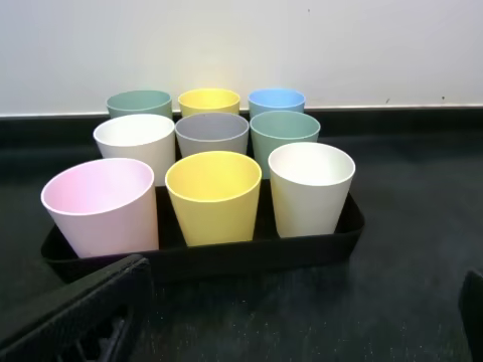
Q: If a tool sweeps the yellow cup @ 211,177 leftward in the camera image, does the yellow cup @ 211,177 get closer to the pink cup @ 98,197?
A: yes
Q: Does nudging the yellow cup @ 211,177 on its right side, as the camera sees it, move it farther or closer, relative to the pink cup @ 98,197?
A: closer
